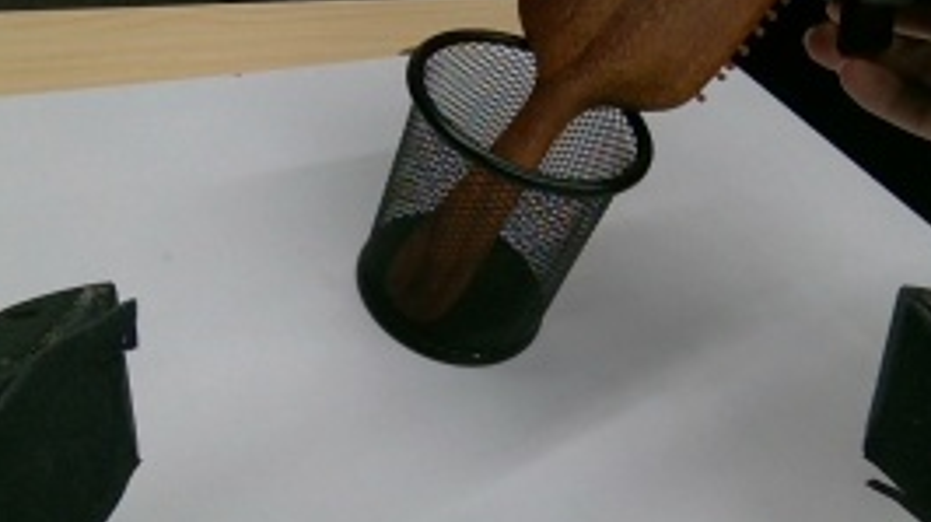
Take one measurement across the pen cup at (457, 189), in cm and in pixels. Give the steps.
Real size ≈ 7.3 cm
Endpoints: (397, 151), (571, 262)
Apparent size = √((571 − 397)² + (262 − 151)²) = 206 px
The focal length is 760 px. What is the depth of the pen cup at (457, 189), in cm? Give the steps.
Depth = focal length × real size ÷ apparent size = 760 × 7.3 ÷ 206 = 26.9 cm
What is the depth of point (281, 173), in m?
0.35
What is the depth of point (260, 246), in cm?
31.5
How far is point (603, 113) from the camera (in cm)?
28.7
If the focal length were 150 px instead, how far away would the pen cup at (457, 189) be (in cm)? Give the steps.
Depth = focal length × real size ÷ apparent size = 150 × 7.3 ÷ 206 = 5.3 cm
